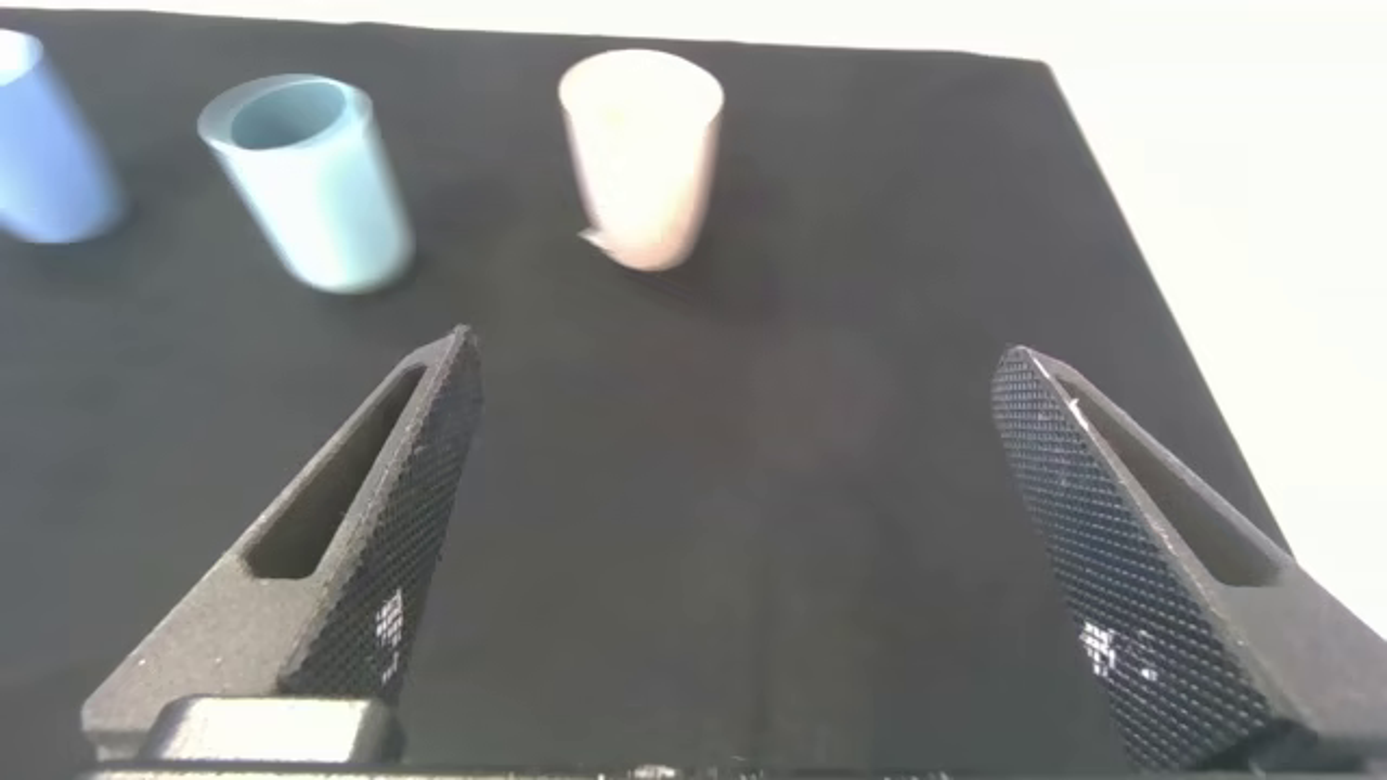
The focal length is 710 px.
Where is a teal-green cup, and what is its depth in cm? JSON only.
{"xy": [310, 183], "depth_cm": 35.0}
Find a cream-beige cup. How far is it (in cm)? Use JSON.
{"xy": [640, 159], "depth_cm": 36.2}
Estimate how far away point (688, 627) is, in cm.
30.1
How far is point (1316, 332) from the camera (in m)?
0.402
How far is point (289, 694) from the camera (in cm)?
6.9
